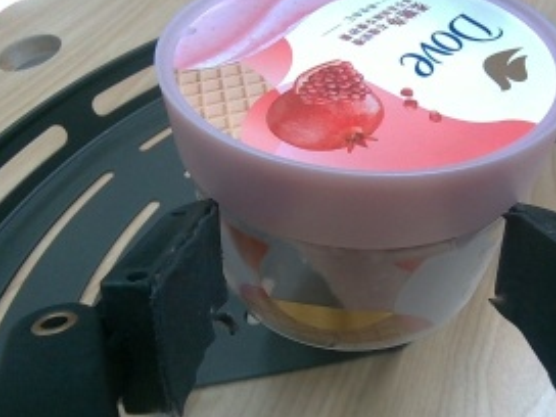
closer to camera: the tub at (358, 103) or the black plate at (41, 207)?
The tub
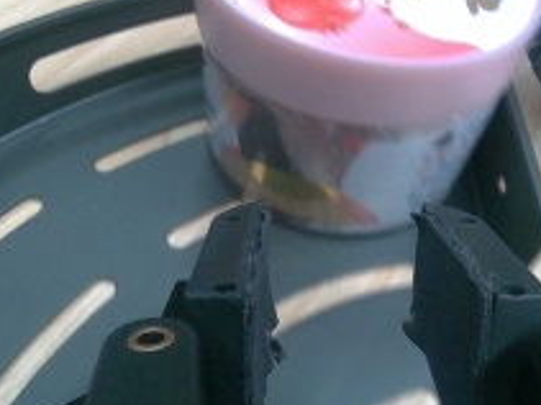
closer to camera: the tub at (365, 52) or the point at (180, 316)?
The point at (180, 316)
